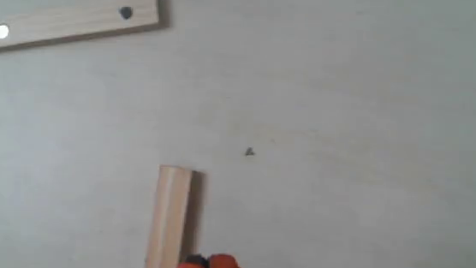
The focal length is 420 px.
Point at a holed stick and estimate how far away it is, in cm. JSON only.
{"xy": [68, 24], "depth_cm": 24.0}
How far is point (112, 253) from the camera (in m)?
0.231
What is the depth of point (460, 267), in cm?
19.8
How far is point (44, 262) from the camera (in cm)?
23.9
